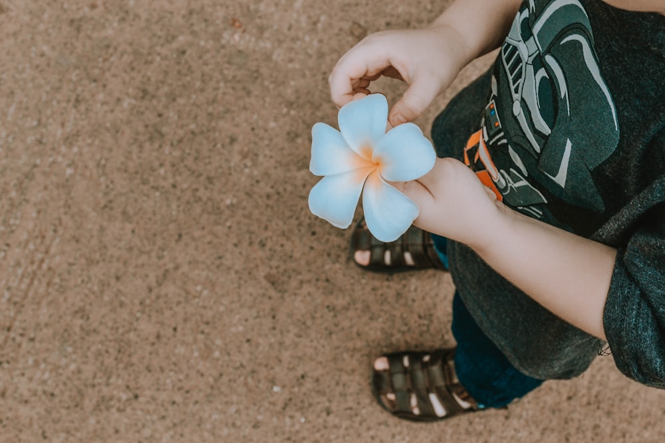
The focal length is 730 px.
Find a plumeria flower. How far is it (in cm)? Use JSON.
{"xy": [368, 169], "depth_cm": 44.9}
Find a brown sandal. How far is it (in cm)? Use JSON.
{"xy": [421, 386], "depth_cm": 89.8}
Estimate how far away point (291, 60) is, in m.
1.002
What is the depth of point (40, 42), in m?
0.980
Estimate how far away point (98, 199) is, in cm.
94.7
